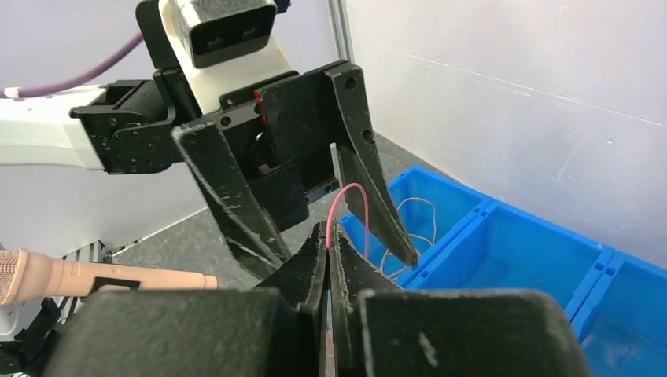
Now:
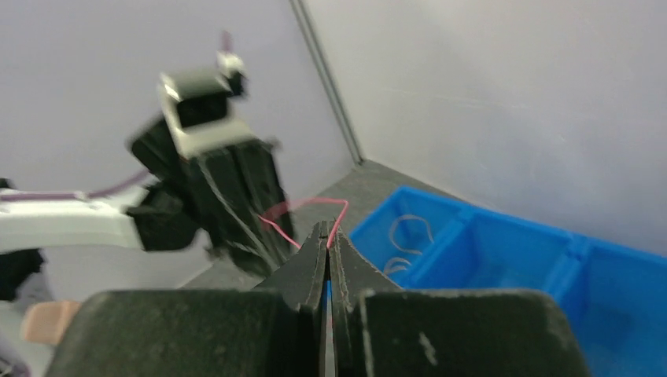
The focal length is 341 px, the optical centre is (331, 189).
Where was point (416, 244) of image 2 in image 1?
[418, 228]
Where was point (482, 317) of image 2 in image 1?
on the gripper
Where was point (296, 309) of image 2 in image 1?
on the gripper
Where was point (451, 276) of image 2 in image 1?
[460, 269]
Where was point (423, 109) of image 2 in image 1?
[450, 84]
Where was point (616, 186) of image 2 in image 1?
[657, 202]
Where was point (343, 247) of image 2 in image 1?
on the gripper
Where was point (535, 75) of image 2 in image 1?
[602, 66]
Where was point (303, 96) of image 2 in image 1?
[311, 46]
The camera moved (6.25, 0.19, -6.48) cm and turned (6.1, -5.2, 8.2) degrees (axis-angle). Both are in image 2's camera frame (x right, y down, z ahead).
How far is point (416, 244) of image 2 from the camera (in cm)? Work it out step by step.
Match in image 1: (418, 228)
Lens distortion: small
Corrected for the turn = (418, 228) rotated by (-6.1, 5.2, -8.2) degrees = (461, 251)
Parallax in x = 461 - 416 = 45 px
Pixels from centre = 461 - 331 = 130 px
Depth = (focal length * move right - pixels from centre * move ahead) / parallax = (341 * 6.25 - 130 * (-6.48)) / 45 = (2131.25 - (-842.4)) / 45 = 2973.65 / 45 = 66.1 cm
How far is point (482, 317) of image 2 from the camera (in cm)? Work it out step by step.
Match in image 1: it moves with the camera, so can't triangulate
Estimated depth: about 3.2 cm
